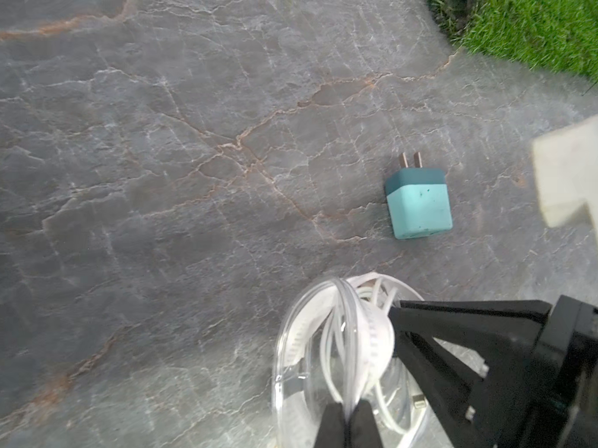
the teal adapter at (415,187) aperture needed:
45 millimeters.
